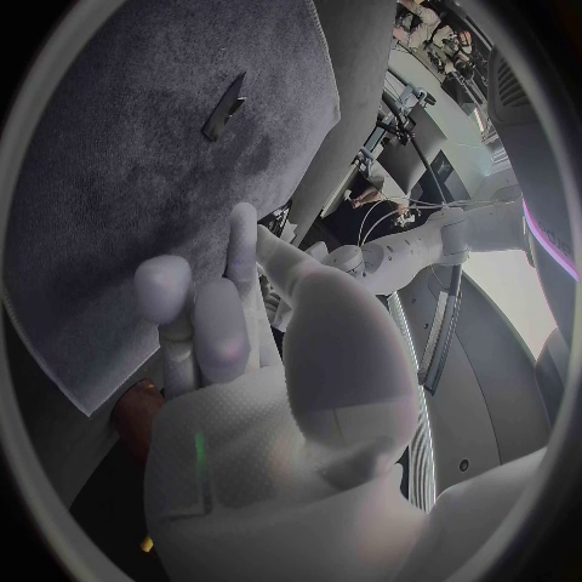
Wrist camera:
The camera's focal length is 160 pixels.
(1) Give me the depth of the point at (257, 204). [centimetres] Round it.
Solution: 19 centimetres from the camera.
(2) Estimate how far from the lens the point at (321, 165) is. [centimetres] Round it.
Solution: Approximately 30 centimetres.
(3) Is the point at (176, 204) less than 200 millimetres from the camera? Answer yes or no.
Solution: Yes.
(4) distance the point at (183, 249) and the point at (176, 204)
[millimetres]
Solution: My estimate is 40 millimetres.
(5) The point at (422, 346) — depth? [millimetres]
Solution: Somewhere near 1692 millimetres.
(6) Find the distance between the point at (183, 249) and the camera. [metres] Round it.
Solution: Roughly 0.12 metres from the viewpoint.
